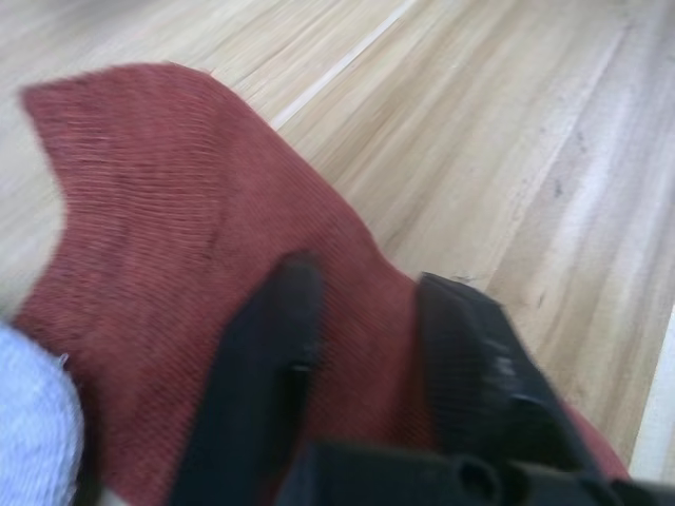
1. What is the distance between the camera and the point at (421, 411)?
9.0 centimeters
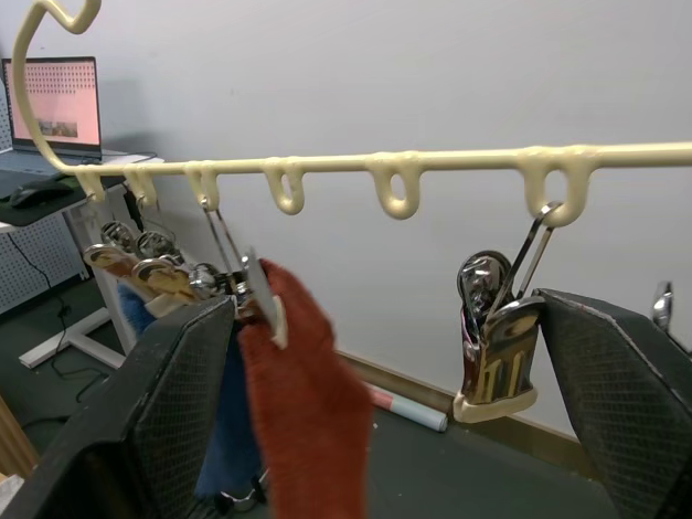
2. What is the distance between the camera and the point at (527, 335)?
10.6 centimeters
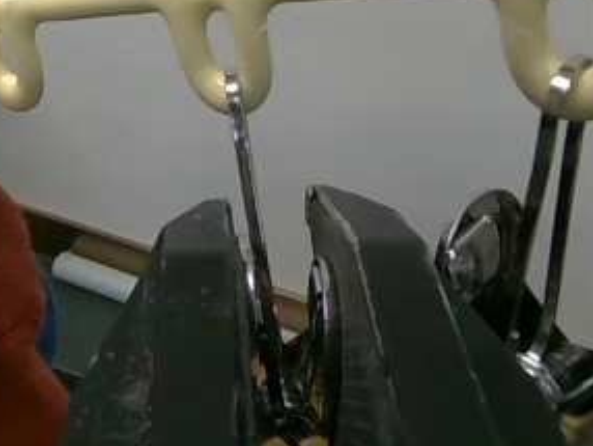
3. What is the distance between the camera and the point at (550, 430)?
6.9 centimeters
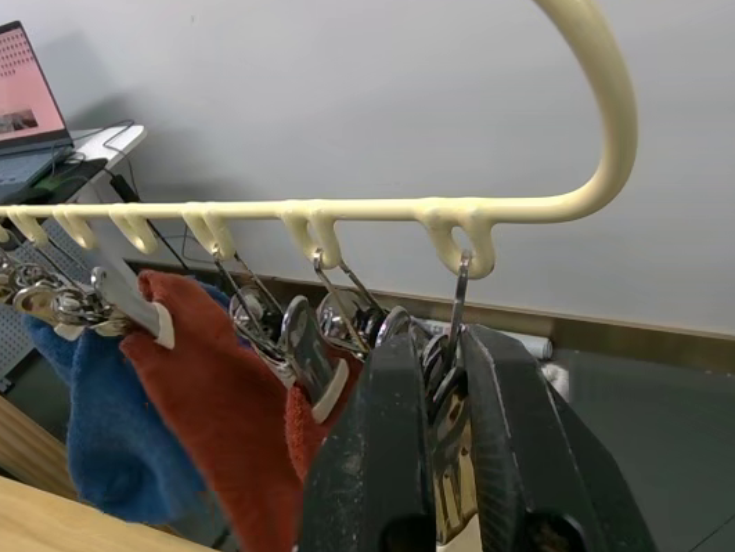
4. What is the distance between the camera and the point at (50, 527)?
43.0 centimeters
